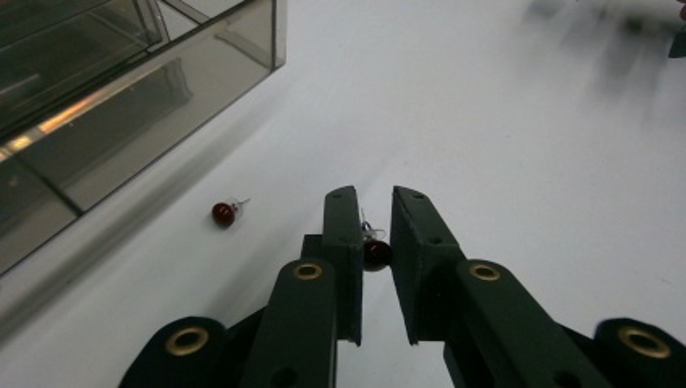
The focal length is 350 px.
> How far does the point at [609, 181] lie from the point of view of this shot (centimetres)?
21.2
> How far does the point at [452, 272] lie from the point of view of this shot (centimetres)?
7.4
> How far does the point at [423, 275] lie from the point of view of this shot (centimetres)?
7.6
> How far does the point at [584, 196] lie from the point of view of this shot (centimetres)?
20.4
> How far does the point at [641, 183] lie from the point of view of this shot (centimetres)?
21.4
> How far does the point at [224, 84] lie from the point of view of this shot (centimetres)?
10.6
